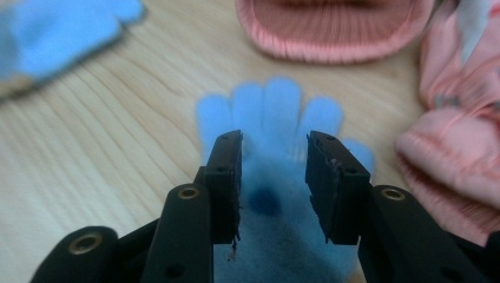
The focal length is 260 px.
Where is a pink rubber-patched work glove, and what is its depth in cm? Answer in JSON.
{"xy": [311, 31], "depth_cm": 14.1}
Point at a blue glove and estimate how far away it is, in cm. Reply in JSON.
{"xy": [285, 255], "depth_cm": 8.6}
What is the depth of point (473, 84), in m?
0.11
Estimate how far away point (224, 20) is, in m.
0.17
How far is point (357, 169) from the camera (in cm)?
7.0
